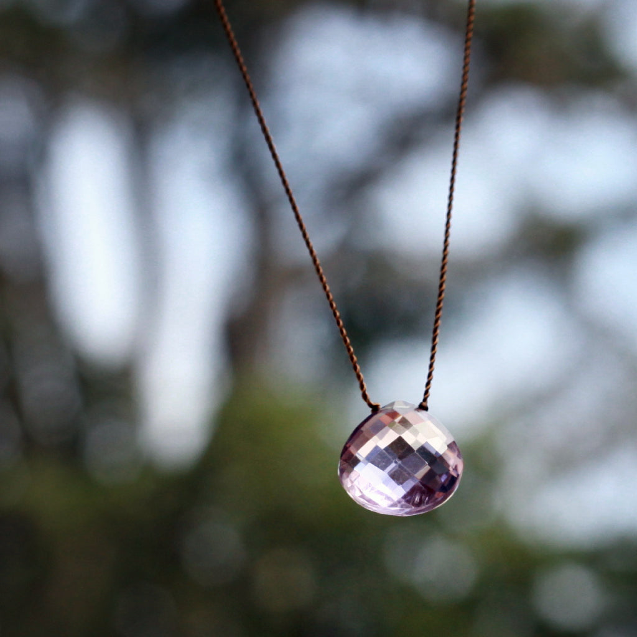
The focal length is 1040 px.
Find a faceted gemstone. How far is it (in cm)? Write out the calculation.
Position in the image: (400, 461)
Edges: (339, 464), (461, 460)
Size in the image = sqrt((461 - 339)**2 + (464 - 460)**2) = 122 px
True size ~ 1.3 cm
Depth = focal length * true size / size in the image = 1040 * 1.3 / 122 = 11.1 cm
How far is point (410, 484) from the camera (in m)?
0.109
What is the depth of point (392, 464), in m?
0.109
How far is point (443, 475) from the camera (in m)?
0.111
